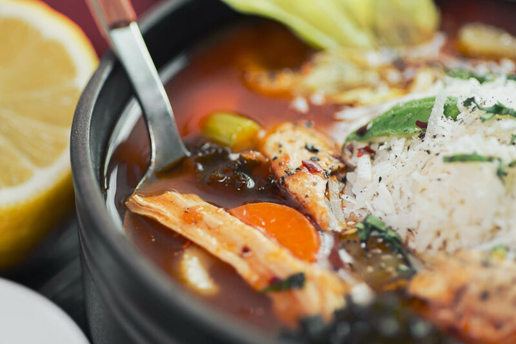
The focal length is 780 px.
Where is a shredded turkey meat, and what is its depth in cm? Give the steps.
Pixel: (248, 253)
Edges: (133, 195), (340, 307)
Size in the image = √((340 - 133)² + (307 - 195)²) = 235 px
Physical size ≈ 6.1 cm
Depth = focal length × physical size / size in the image = 780 × 6.1 / 235 = 20.2 cm
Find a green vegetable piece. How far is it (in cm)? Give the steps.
Pixel: (404, 119)
Edges: (346, 139), (455, 102)
Size in the image = √((455 - 346)² + (139 - 102)²) = 115 px
Physical size ≈ 3.4 cm
Depth = focal length × physical size / size in the image = 780 × 3.4 / 115 = 23.1 cm
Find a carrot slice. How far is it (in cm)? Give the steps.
Pixel: (282, 227)
Edges: (233, 208), (318, 247)
Size in the image = √((318 - 233)² + (247 - 208)²) = 94 px
Physical size ≈ 2.6 cm
Depth = focal length × physical size / size in the image = 780 × 2.6 / 94 = 21.6 cm
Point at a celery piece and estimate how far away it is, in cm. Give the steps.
Pixel: (231, 130)
Edges: (202, 124), (257, 136)
Size in the image = √((257 - 202)² + (136 - 124)²) = 56 px
Physical size ≈ 1.8 cm
Depth = focal length × physical size / size in the image = 780 × 1.8 / 56 = 25.1 cm
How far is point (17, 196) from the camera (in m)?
0.243
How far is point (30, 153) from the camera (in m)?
0.259
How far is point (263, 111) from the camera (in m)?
0.268
